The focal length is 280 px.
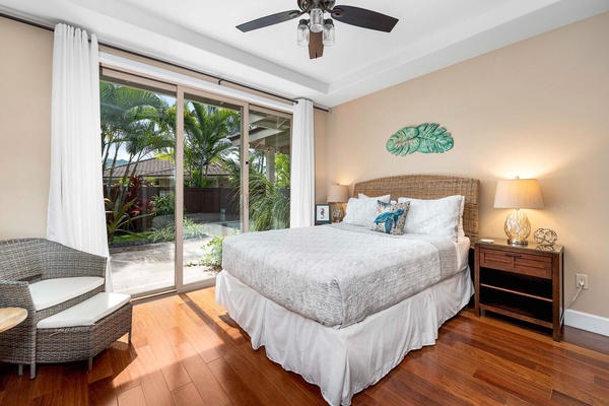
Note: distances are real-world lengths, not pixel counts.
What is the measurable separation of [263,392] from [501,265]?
227cm

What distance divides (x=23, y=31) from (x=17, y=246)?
70.4 inches

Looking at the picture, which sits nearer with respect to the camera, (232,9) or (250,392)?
(250,392)

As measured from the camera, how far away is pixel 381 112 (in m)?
3.96

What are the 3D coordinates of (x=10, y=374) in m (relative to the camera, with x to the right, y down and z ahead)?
(-1.92, 1.12, 1.80)

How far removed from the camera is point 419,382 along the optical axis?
174 cm

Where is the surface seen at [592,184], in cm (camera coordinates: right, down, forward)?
(247, -16, 237)

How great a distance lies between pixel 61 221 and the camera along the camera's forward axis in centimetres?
237

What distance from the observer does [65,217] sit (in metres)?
2.39

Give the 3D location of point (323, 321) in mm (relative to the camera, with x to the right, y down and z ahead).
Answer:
(106, 668, 1561)

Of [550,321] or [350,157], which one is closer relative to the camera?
[550,321]

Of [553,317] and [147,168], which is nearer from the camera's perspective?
[553,317]

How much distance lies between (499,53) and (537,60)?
14.0 inches

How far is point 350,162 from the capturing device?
4.45m

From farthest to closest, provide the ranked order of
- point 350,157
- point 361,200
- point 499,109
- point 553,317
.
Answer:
point 350,157, point 361,200, point 499,109, point 553,317

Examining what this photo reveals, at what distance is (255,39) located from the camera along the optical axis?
2914 mm

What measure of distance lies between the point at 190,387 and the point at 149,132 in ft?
8.77

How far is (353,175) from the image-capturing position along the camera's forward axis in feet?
14.4

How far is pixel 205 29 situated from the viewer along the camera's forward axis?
275 centimetres

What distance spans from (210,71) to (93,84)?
1240 mm

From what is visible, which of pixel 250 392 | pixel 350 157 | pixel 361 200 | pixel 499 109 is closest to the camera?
pixel 250 392

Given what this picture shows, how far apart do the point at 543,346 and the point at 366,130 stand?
10.3ft

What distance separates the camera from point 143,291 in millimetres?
3115
